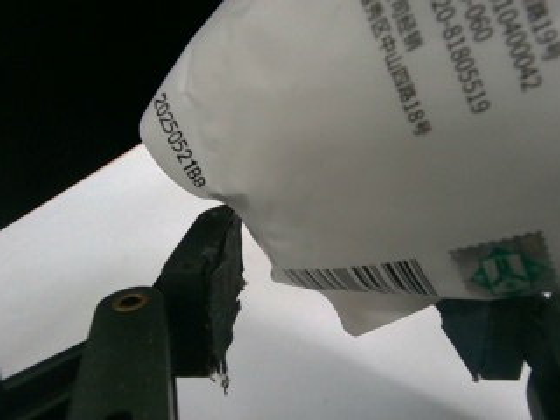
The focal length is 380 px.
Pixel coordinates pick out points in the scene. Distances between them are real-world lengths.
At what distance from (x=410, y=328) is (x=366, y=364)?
1.04 inches

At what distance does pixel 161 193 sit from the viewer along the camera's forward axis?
0.32 metres

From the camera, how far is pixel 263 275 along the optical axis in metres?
0.22

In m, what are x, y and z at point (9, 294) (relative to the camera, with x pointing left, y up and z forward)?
(0.182, -0.057, 0.264)

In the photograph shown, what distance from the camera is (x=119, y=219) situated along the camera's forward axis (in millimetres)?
304

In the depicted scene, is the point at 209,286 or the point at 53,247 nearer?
the point at 209,286

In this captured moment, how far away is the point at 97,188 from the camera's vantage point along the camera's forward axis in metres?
0.36

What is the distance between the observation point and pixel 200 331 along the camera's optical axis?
78 mm

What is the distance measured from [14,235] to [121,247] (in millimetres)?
122

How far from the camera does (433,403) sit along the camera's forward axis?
14.2 centimetres

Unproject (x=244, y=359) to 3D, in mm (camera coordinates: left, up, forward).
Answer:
(17, -70, 178)

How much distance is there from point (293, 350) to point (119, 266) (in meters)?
0.14

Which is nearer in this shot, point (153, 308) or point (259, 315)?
point (153, 308)

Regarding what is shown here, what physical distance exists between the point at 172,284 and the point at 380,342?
0.396 ft

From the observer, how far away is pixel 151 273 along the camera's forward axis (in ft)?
0.80

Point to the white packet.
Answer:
[417, 149]

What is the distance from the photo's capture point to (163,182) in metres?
0.33

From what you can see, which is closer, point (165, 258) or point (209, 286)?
point (209, 286)
